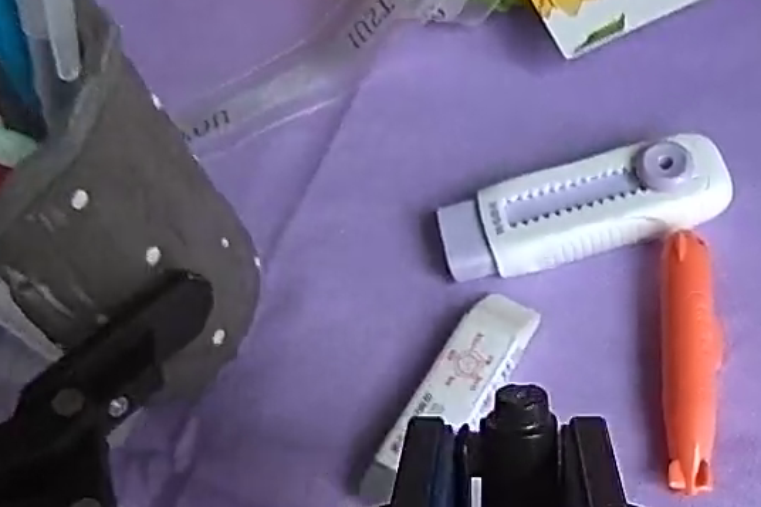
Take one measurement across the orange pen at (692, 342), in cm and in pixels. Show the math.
Actual span ~ 6.6 cm
Edge pixels: (690, 231), (696, 491)
Apparent span = sqrt((696 - 690)**2 + (491 - 231)**2) = 260 px
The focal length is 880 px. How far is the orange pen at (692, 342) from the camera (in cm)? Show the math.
Depth = focal length * actual span / apparent span = 880 * 6.6 / 260 = 22.3 cm
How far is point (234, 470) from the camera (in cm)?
22.0
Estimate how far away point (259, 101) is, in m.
0.28
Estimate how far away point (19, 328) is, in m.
0.18
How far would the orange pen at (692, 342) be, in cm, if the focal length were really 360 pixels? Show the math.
Depth = focal length * actual span / apparent span = 360 * 6.6 / 260 = 9.1 cm
